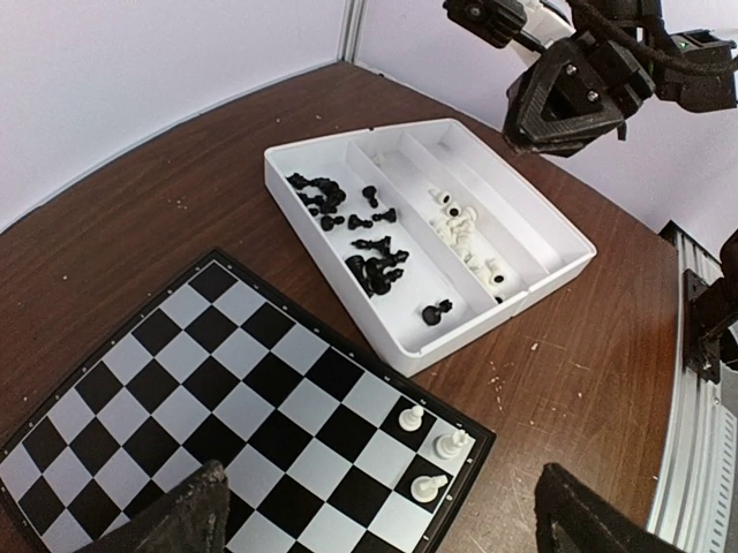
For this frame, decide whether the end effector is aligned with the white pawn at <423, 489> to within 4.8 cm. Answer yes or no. no
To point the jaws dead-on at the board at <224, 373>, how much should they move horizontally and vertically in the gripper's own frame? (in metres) 0.112 left and 0.075 down
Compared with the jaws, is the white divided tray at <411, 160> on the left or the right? right
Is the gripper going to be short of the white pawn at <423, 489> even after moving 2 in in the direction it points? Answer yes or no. yes
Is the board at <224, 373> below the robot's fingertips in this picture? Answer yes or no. no
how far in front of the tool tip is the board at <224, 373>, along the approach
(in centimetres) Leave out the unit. 14.4
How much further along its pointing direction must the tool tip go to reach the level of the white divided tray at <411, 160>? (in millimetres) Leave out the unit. 435
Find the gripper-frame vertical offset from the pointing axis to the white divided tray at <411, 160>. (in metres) 0.038 up
